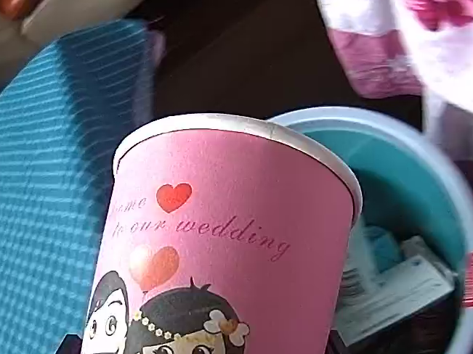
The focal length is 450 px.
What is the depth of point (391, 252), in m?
0.391
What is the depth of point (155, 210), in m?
0.097
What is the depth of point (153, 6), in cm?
120.2
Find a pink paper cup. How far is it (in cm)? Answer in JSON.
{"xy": [231, 215], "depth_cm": 9.2}
